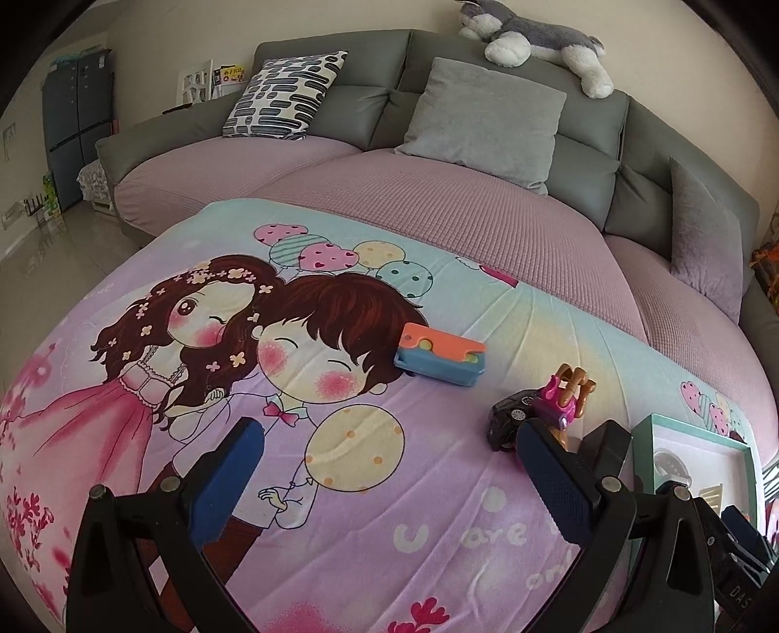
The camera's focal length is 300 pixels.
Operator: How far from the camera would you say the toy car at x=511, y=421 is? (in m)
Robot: 0.177 metres, roughly.
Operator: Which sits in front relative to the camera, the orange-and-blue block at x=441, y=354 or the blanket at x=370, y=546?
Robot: Looks like the blanket.
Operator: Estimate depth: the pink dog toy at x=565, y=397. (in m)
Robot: I'd say 0.158 metres.
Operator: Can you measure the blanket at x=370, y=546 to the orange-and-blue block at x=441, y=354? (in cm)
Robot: Around 14.2 centimetres.
